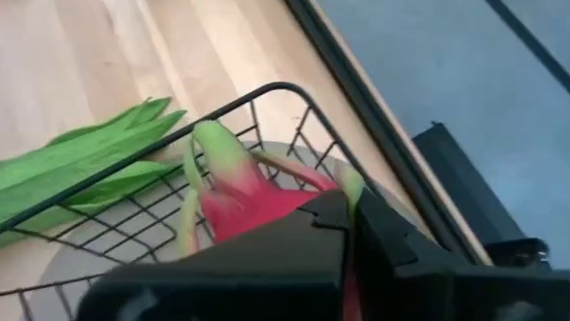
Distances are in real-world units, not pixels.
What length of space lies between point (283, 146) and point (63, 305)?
0.24 metres

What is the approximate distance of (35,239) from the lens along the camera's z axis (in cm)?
31.0

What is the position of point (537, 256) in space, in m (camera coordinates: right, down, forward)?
(0.212, 0.081, 0.267)

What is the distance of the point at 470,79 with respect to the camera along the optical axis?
1303mm

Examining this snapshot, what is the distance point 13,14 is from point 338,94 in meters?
0.38

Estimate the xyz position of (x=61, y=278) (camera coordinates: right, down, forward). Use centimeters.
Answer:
(-19.4, 10.2, 29.9)

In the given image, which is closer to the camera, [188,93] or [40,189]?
[40,189]

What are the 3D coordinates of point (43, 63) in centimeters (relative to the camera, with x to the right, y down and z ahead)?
(-26.0, -10.5, 36.8)

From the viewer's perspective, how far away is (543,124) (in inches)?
48.97

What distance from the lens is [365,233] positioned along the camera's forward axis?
0.256 ft

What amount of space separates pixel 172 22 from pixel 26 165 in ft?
0.69

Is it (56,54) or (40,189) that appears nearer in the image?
(40,189)

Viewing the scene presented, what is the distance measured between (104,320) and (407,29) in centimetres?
156.2

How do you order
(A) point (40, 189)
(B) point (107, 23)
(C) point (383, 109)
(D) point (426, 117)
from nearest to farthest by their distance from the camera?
(A) point (40, 189) → (C) point (383, 109) → (B) point (107, 23) → (D) point (426, 117)

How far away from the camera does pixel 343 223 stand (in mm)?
71

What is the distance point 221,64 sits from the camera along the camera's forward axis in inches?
14.58

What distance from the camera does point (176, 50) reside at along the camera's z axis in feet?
1.23

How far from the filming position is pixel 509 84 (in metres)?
1.30

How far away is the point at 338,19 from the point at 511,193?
0.96 meters

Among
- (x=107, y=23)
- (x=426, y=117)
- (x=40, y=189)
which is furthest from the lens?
(x=426, y=117)

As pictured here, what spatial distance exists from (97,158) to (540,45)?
1742mm

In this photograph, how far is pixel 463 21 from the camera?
1.41 metres

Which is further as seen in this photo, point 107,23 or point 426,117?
point 426,117
